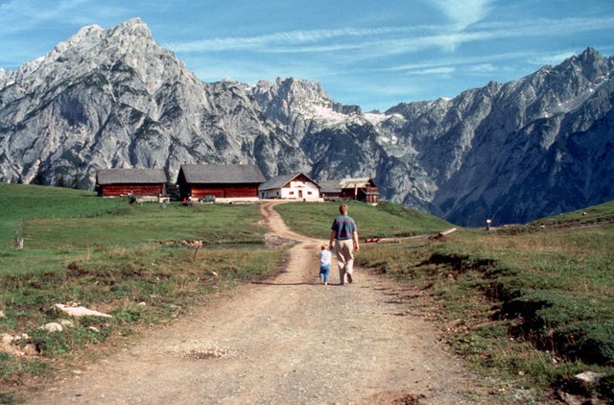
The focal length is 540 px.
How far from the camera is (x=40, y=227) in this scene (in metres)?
51.4

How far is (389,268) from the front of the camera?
1067 inches

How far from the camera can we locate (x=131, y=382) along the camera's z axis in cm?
911

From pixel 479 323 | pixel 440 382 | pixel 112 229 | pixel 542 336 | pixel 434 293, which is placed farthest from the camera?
pixel 112 229

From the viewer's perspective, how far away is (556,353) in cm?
1008

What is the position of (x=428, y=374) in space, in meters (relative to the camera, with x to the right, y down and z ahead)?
(2.16, 3.07, 9.57)

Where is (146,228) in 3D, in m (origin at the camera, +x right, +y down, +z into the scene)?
(-17.91, 2.94, 59.81)

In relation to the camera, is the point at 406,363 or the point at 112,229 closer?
the point at 406,363

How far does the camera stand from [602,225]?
156ft

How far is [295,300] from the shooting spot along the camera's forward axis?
17.7 metres

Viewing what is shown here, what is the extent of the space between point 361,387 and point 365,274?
18058 millimetres

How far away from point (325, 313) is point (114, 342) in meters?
5.91

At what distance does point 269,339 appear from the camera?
1225cm

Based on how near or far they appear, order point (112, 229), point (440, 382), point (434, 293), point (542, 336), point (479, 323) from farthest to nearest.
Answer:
1. point (112, 229)
2. point (434, 293)
3. point (479, 323)
4. point (542, 336)
5. point (440, 382)

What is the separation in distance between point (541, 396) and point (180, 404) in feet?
17.9

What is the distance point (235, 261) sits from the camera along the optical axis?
29.2 metres

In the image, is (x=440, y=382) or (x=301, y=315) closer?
(x=440, y=382)

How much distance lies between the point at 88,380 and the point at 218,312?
6904 millimetres

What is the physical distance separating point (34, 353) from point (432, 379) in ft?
25.0

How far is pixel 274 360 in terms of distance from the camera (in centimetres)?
1043

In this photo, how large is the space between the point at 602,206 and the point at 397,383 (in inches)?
2646

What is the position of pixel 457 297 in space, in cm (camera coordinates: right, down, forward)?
(486, 306, 1739)

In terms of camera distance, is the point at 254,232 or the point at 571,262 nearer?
the point at 571,262
